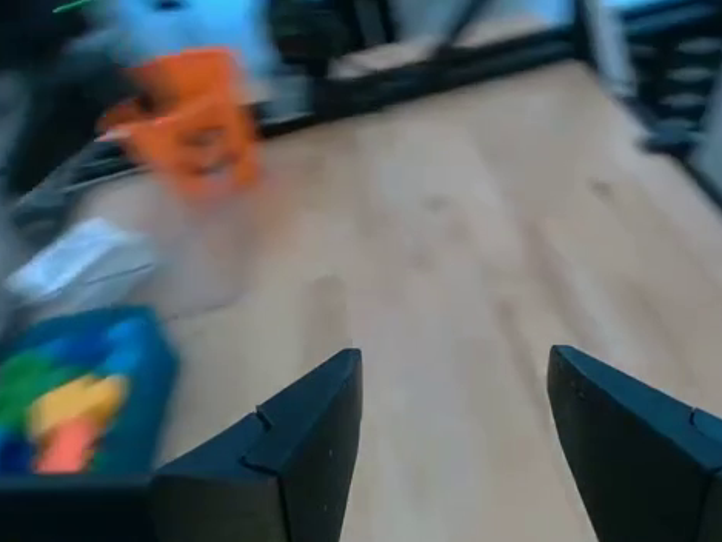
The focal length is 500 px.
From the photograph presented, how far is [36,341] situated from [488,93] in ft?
1.92

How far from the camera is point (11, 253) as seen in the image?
656 millimetres

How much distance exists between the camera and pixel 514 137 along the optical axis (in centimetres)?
59.1

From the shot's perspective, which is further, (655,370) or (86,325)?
(86,325)

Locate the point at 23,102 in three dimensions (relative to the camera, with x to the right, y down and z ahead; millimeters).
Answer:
(-191, -96, 301)

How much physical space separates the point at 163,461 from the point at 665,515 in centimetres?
43.5

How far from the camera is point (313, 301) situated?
1.642 ft

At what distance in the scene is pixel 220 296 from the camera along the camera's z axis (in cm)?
53.2

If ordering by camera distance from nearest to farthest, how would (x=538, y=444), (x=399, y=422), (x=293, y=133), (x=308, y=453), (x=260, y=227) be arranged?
(x=308, y=453) < (x=538, y=444) < (x=399, y=422) < (x=260, y=227) < (x=293, y=133)

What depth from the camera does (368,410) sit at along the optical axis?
41.0cm

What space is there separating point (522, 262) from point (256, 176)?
36.4cm

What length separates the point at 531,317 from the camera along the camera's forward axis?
1.398 feet

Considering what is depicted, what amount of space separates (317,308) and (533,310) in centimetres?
20.4

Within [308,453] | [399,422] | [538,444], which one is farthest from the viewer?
[399,422]

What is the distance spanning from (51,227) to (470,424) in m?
0.58

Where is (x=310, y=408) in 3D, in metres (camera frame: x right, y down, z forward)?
(-0.007, 0.021, 0.076)

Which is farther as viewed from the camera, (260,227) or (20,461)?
(260,227)

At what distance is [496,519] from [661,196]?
0.35 meters

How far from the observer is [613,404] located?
0.07 metres

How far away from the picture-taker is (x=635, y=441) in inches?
2.68

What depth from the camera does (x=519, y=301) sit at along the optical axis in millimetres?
441

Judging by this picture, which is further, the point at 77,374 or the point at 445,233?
the point at 445,233

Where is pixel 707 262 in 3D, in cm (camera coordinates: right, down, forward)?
(30.9, -0.8, 41.7)
